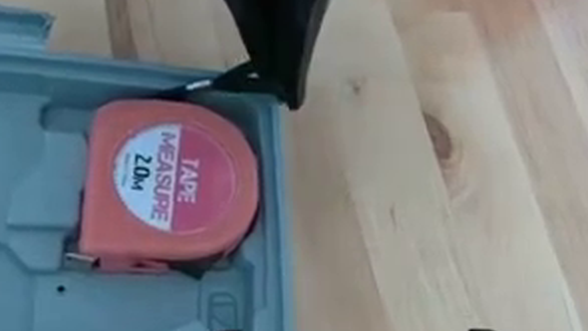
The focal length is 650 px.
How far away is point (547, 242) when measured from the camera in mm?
278

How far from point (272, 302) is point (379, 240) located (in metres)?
0.062

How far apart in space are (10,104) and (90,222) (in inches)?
2.42

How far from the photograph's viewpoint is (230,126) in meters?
0.230

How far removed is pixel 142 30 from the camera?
0.274m

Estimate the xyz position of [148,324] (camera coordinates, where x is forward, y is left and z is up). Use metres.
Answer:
(0.208, 0.048, -0.052)

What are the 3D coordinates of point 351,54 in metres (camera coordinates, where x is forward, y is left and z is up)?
(0.298, -0.026, 0.049)

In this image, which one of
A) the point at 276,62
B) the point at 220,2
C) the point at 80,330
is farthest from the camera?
the point at 220,2

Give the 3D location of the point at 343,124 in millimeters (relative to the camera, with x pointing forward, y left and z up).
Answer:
(279, -21, 17)

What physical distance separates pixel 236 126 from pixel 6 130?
0.262 ft

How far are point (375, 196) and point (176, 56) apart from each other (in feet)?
0.327

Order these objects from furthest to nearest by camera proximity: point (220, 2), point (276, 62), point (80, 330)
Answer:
point (220, 2)
point (276, 62)
point (80, 330)

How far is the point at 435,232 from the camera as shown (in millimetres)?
265

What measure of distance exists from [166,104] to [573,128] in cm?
19.8

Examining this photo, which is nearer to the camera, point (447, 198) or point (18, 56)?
point (18, 56)

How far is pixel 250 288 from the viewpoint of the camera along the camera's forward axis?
0.217 metres

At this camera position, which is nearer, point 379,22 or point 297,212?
point 297,212

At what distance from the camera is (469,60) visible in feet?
1.040

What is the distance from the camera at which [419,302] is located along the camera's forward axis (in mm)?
248

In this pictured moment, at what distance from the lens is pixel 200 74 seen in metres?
0.245

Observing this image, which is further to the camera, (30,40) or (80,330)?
(30,40)

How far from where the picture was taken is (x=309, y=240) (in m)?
0.248

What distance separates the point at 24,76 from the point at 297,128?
10.6 cm
